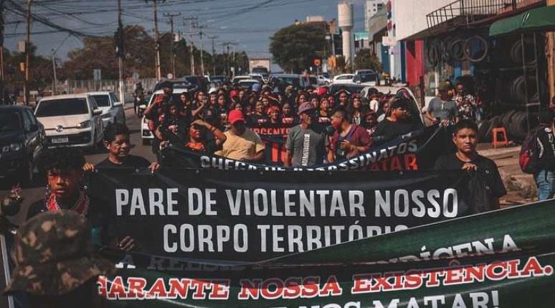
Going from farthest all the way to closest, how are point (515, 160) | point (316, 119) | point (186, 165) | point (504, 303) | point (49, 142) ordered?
point (49, 142) → point (515, 160) → point (316, 119) → point (186, 165) → point (504, 303)

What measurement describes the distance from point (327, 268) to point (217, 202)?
1084mm

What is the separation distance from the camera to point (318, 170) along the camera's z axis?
6.52 meters

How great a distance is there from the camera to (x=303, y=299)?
223 inches

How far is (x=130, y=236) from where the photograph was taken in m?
6.36

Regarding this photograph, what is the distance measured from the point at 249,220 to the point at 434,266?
4.55 ft

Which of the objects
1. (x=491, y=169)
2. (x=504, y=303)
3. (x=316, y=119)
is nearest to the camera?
(x=504, y=303)

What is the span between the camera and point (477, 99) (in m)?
26.2

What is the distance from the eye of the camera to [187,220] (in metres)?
6.37

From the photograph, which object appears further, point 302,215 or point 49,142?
point 49,142

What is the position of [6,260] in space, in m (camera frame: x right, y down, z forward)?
(-1.73, 0.67, 5.74)

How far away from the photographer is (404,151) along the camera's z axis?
839cm

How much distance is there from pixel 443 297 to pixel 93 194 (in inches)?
99.9

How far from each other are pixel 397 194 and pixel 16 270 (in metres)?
3.75

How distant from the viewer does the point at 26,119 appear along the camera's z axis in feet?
60.3

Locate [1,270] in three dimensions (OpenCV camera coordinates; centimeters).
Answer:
(-302, 127, 988)

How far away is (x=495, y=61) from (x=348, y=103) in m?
9.06

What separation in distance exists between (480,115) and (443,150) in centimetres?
1792

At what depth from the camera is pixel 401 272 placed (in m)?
5.66

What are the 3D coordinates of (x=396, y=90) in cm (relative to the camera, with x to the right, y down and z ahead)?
(297, -159, 2244)

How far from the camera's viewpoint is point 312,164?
10781mm

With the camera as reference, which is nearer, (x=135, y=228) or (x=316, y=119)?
(x=135, y=228)

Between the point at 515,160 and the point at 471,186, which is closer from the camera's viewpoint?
the point at 471,186
